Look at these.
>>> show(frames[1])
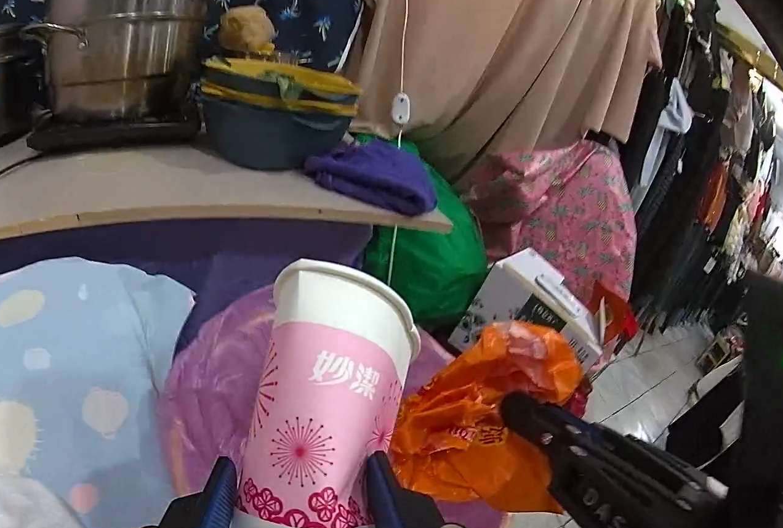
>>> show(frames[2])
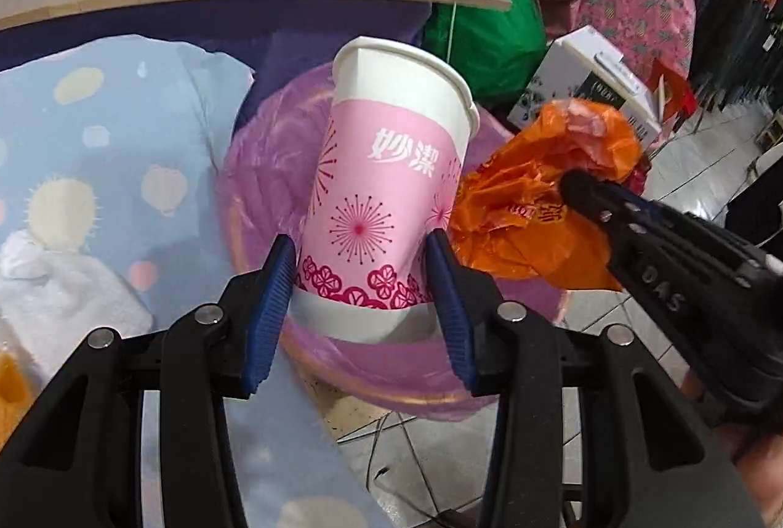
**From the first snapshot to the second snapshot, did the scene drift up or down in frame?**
Up.

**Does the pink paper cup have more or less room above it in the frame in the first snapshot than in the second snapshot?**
More.

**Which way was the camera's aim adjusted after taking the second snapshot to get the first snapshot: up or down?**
Up.

